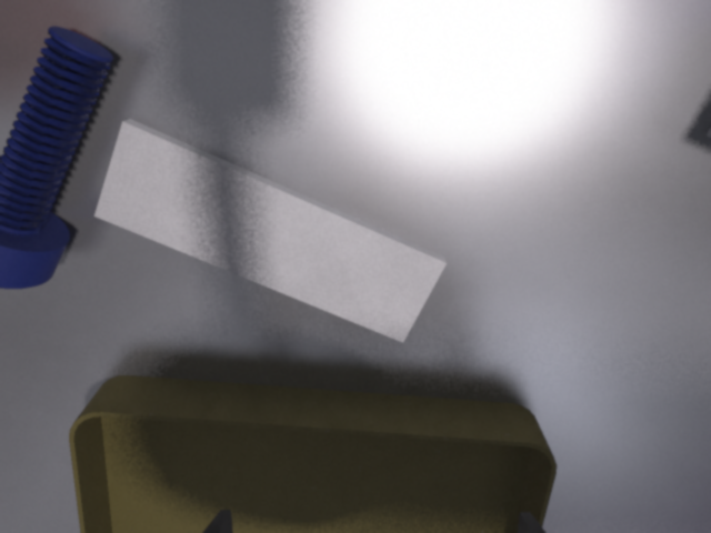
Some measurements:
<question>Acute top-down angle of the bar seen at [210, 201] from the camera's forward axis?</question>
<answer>67°</answer>
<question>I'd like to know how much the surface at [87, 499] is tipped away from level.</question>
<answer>89°</answer>
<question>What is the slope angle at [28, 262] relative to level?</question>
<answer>49°</answer>
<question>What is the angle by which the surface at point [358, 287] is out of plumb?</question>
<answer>90°</answer>
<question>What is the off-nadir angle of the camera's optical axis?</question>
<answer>21°</answer>
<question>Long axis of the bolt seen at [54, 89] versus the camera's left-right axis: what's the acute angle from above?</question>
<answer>59°</answer>
